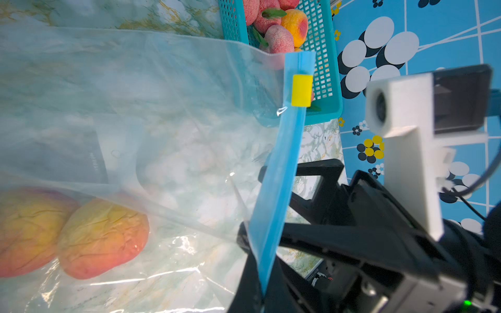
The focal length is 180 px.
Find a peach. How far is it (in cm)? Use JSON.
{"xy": [103, 237], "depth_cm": 17.5}
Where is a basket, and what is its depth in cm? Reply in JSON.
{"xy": [319, 41], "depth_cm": 41.6}
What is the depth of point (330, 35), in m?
0.40
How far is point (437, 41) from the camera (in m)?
0.43
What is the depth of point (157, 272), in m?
0.26
